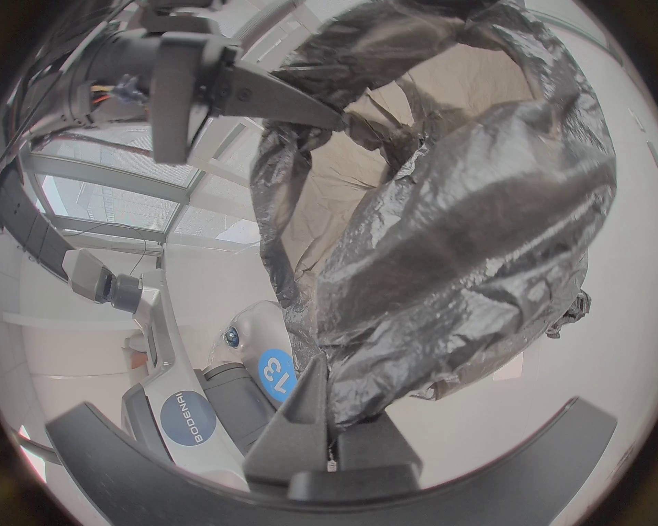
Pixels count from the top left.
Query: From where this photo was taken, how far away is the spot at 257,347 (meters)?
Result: 0.309 meters, roughly.
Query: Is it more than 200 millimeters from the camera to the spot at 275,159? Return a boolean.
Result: False
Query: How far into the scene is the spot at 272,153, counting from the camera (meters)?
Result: The camera is 0.101 meters from the spot at 272,153.
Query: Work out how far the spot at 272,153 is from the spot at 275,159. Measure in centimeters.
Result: About 0.4 centimeters.
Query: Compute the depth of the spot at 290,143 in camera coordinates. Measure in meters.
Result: Estimated at 0.100 meters.
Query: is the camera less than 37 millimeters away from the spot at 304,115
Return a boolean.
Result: False
